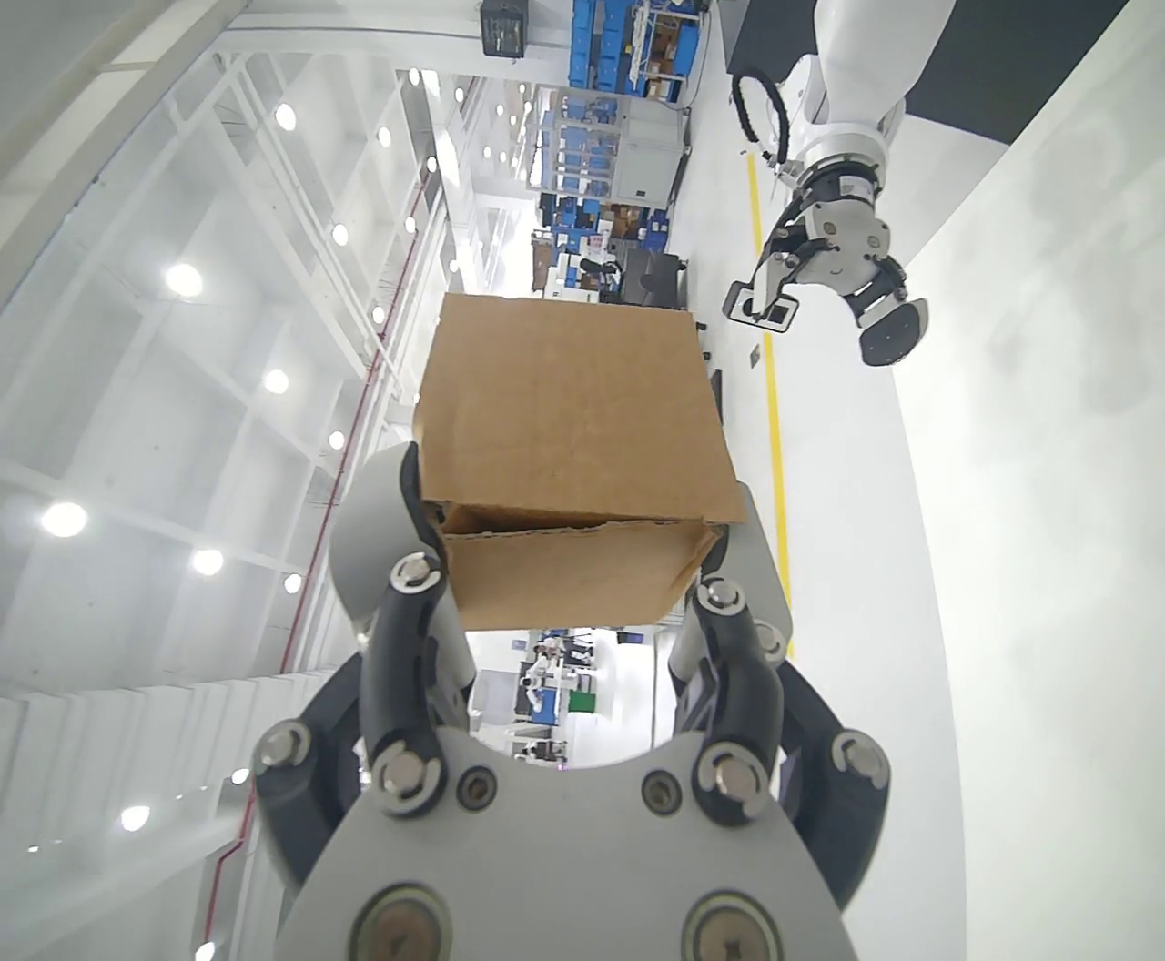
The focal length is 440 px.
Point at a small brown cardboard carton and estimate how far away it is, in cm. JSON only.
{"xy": [576, 469], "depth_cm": 10.3}
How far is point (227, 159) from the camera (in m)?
5.450
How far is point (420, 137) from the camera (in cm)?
745.4
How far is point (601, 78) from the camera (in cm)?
588.6
